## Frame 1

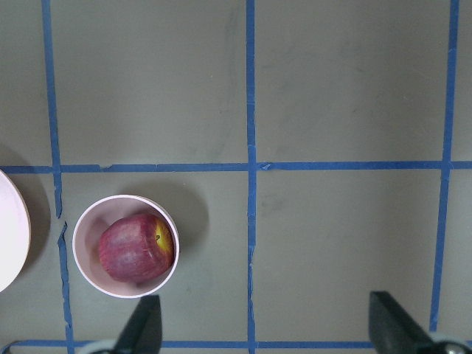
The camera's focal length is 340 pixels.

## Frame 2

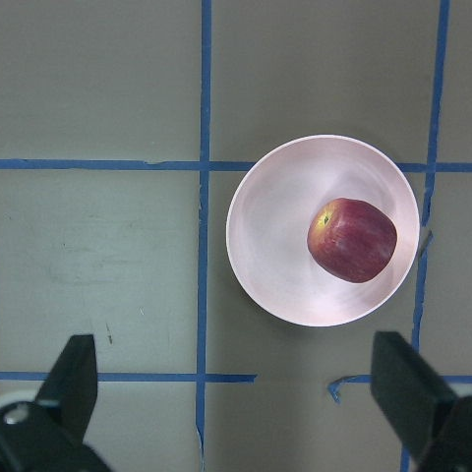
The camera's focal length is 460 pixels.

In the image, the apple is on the right.
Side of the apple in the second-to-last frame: left.
